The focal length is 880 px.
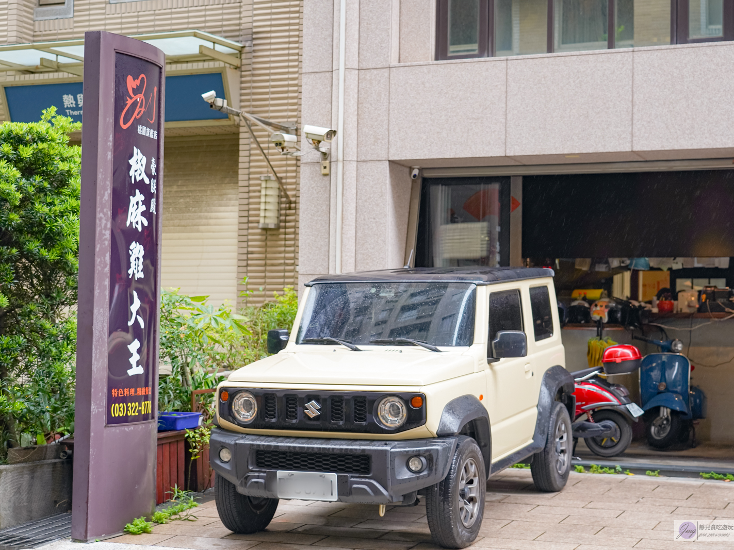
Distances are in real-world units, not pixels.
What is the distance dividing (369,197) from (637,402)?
4.44 m

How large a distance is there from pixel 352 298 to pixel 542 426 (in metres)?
2.07

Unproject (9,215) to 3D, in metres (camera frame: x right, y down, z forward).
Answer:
(-2.87, -0.48, 7.01)

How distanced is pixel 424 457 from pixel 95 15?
10.8 meters

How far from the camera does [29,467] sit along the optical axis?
6.91 metres

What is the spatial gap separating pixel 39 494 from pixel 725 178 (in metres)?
8.86

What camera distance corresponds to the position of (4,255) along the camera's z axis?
7.05 m

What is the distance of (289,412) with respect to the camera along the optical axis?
5.95m

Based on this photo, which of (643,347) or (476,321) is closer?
(476,321)

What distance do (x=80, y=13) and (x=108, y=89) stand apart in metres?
8.39

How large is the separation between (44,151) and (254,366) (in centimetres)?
268

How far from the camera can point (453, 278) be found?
6872mm

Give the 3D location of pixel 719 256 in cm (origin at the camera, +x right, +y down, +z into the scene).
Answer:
(451, -24, 1135)

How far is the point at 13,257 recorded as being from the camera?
7129 mm

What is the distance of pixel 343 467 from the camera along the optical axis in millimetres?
5756

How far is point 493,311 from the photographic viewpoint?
6.88m

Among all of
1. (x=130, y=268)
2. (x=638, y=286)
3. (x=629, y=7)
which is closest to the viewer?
(x=130, y=268)

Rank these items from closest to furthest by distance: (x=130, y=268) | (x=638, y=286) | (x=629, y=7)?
(x=130, y=268)
(x=629, y=7)
(x=638, y=286)

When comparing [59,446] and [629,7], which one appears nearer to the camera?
[59,446]

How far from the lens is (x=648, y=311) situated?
12.1 metres

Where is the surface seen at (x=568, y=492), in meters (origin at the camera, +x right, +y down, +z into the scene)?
(1.87, 2.01, 8.18)

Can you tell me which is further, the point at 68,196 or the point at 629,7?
the point at 629,7

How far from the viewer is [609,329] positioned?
1189cm
